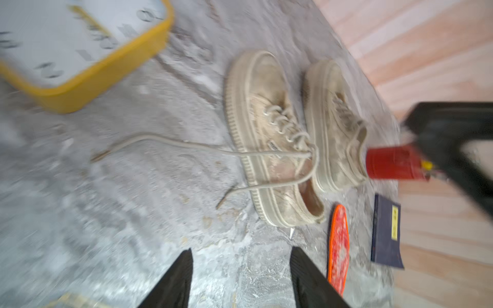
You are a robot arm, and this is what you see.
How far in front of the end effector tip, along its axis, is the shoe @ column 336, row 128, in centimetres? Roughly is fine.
23 centimetres from the fingertips.
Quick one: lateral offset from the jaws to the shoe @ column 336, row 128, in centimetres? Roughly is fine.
Roughly 17 centimetres to the right.
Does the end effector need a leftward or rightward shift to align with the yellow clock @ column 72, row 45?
Left, that's it.
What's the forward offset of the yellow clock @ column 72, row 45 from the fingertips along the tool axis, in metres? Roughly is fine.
Approx. 0.10 metres.
